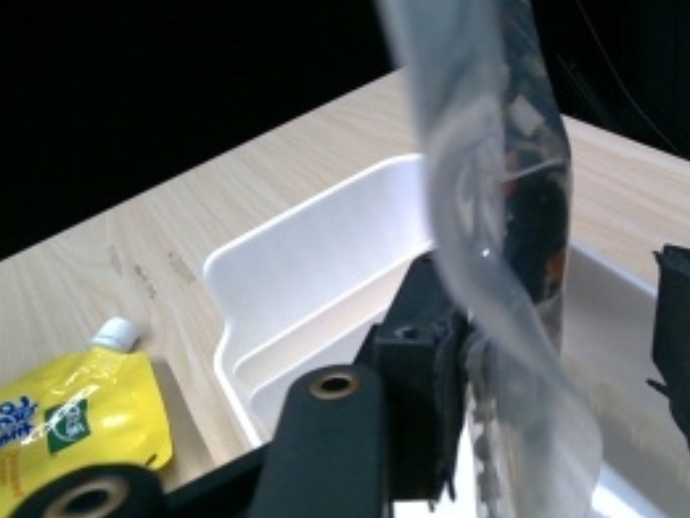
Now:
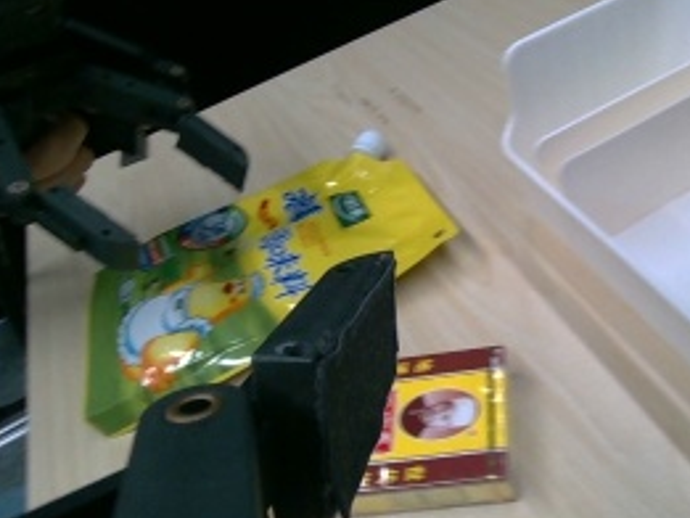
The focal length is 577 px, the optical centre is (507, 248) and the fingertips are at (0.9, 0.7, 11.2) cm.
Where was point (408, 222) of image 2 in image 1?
[127, 439]
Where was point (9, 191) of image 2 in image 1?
out of view
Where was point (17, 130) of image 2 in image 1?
out of view
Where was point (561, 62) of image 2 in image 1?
[279, 261]
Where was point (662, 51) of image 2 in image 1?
[389, 240]
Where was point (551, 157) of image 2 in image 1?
[254, 377]
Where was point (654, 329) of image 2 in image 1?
out of view
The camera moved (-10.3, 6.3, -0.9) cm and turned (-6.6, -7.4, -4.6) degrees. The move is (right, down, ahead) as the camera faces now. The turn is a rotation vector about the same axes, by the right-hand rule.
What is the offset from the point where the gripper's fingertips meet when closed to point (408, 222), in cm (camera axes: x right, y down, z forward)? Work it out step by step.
Same point in image 1: (127, 439)
Lens distortion: small
With the camera's turn undone = (127, 439) rotated by (6.6, 7.4, 4.6) degrees = (224, 332)
Parallax in x = 224 - 408 = -184 px
Pixels from centre = 224 - 507 = -283 px
Depth = (focal length * move right - pixels from centre * move ahead) / parallax = (577 * (-10.3) - (-283) * (-0.9)) / (-184) = (-5943.1 - 254.7) / (-184) = -6197.8 / (-184) = 33.7 cm
Right of the camera = (x - centre x) * depth / focal length = (408 - 507) * 33.7 / 577 = -5.8 cm
Down from the camera = (y - centre y) * depth / focal length = (222 - 248) * 33.7 / 577 = -1.5 cm
Offset = (right, down, depth) - fingertips = (-5.8, -1.5, 33.7) - (0.9, 0.7, 11.2) = (-6.7, -2.2, 22.5) cm
Between the fingers? no
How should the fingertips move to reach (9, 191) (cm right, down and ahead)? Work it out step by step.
Same point in image 1: out of view, so can't triangulate
Depth ~ 22.2 cm
Right of the camera ~ -19.4 cm
Down from the camera ~ -2.2 cm
Offset = (right, down, depth) - fingertips = (-19.4, -2.2, 22.2) - (0.9, 0.7, 11.2) = (-20.3, -2.9, 11.0) cm
Between the fingers? no
